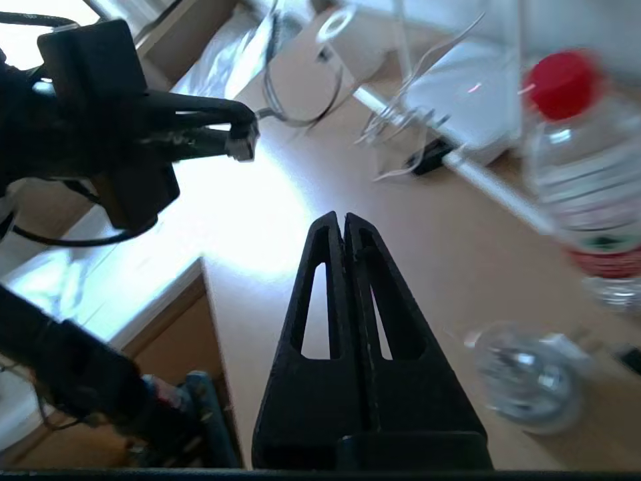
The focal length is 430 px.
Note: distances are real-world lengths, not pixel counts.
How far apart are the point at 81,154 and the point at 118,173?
2.1 cm

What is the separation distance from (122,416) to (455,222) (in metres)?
0.466

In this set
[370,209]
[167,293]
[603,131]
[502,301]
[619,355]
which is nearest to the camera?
[603,131]

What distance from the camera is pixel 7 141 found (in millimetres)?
235

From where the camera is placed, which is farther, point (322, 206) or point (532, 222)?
point (322, 206)

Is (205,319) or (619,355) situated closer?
(619,355)

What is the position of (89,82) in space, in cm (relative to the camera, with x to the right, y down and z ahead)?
(-12.3, -8.4, 22.3)

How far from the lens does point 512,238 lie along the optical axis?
0.389m

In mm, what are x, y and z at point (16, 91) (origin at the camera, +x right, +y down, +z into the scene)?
(-171, -84, 235)

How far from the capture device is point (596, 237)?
0.840 ft

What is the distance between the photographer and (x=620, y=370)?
289 mm

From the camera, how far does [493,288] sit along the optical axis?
37.4 centimetres

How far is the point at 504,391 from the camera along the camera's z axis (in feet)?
0.965

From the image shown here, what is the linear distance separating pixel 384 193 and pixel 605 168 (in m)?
0.309

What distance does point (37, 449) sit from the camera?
4.509 ft

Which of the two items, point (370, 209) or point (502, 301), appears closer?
point (502, 301)

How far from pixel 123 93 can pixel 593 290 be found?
335 mm

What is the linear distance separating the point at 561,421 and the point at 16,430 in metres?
1.617

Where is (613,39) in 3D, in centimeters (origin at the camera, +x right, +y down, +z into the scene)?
(28.7, -19.8, 43.4)

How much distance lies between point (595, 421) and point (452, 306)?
13.7 centimetres

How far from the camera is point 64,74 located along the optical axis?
0.219 metres

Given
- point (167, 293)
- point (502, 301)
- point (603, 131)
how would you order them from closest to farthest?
point (603, 131) → point (502, 301) → point (167, 293)

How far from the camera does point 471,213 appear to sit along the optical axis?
0.430m
